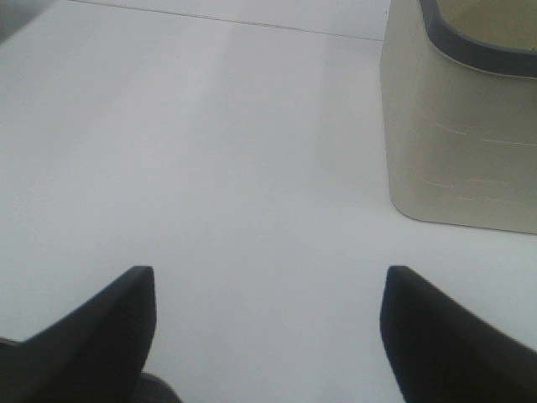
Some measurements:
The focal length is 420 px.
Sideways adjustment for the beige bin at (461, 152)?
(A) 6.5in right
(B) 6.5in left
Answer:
(A)
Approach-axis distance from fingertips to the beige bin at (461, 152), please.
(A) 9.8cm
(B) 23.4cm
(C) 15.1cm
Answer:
(B)
